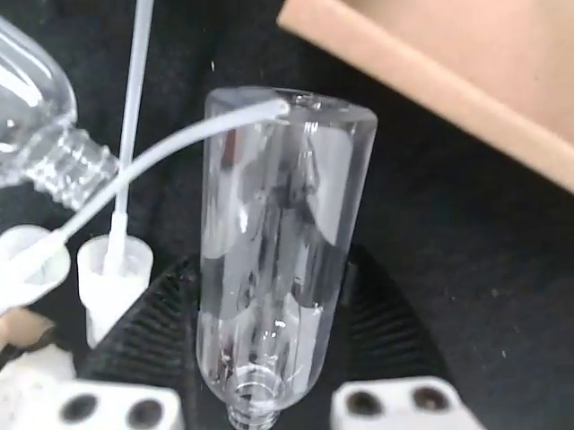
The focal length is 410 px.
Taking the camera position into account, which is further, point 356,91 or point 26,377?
point 26,377

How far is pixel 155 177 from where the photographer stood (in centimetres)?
13.2

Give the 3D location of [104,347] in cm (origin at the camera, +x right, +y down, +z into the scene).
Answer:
(-3.8, 2.9, 8.7)

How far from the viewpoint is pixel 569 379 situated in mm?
162

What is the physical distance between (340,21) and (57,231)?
0.392 feet

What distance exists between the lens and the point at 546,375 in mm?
162

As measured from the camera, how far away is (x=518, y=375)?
162mm

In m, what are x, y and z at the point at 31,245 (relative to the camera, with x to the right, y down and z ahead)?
(-0.086, 0.012, 0.141)

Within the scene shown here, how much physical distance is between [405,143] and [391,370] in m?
0.07

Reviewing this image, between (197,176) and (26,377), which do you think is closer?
(197,176)

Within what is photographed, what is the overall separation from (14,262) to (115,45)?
0.273ft

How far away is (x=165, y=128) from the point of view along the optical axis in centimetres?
12.4

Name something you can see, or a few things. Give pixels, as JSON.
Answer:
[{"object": "clear bottle", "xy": [282, 243]}]

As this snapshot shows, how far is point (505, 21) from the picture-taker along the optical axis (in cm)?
10.7

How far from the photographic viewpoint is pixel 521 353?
6.18 inches

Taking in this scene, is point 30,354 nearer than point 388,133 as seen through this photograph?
No

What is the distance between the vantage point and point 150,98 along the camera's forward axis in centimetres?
12.0

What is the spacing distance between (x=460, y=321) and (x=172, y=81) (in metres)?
0.13
